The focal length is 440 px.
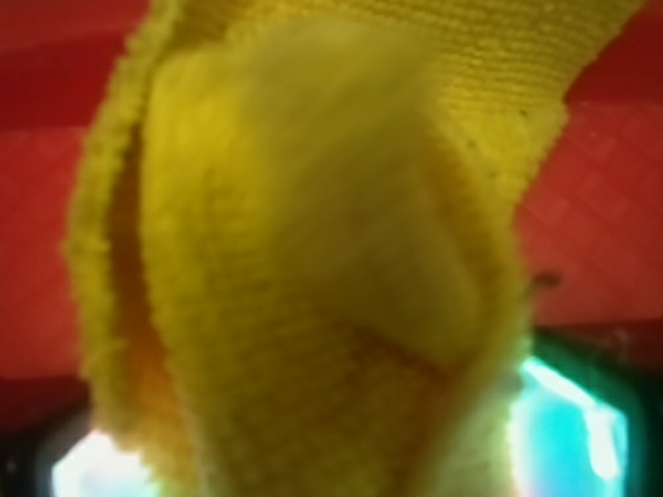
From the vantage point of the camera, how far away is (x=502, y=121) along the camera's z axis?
0.225ft

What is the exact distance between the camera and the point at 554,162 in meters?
0.069

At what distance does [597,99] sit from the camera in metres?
0.070

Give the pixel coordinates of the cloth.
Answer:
[332,251]

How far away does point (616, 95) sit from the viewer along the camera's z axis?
70 mm
